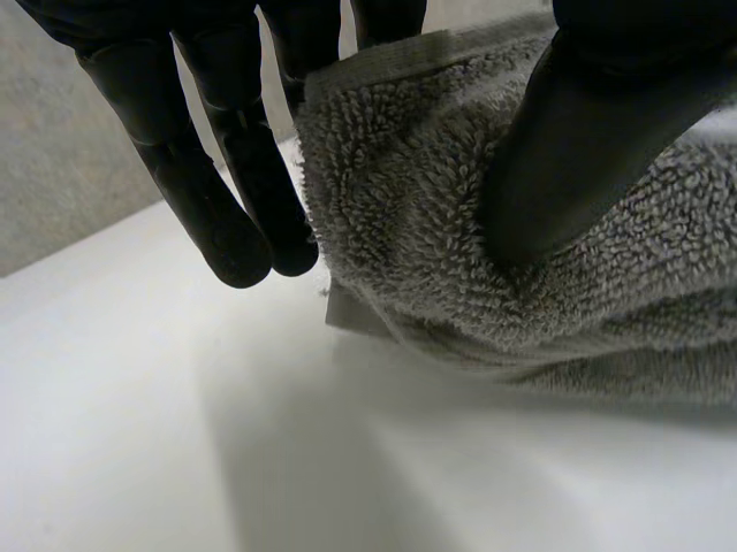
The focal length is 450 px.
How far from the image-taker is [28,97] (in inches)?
19.04

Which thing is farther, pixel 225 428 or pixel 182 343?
pixel 182 343

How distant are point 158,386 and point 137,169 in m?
0.401

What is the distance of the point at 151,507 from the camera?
190 millimetres

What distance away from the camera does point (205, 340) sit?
278 millimetres

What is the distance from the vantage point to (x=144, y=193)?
0.573 meters

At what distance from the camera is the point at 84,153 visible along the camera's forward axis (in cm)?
52.6

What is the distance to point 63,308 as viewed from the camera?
0.391 m

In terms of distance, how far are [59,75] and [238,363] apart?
0.449 metres

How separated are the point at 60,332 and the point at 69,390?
96mm

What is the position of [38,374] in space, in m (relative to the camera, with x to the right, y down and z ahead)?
(-0.230, 0.066, 0.311)

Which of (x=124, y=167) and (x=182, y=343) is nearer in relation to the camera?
(x=182, y=343)

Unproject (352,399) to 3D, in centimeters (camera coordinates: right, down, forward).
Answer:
(-0.7, 5.4, 20.3)

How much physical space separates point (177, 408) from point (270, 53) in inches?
19.69

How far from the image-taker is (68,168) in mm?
524

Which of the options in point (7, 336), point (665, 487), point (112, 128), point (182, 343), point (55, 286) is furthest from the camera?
point (112, 128)

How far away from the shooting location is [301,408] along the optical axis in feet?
0.681

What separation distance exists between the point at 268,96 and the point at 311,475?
543 millimetres

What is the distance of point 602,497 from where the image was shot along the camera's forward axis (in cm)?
14.2

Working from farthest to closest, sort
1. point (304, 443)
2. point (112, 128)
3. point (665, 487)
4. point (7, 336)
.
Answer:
point (112, 128), point (7, 336), point (304, 443), point (665, 487)

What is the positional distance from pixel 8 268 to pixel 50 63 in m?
0.240

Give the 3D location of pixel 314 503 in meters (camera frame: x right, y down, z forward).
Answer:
(-0.020, 0.084, 0.168)

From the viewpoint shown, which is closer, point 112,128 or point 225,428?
point 225,428
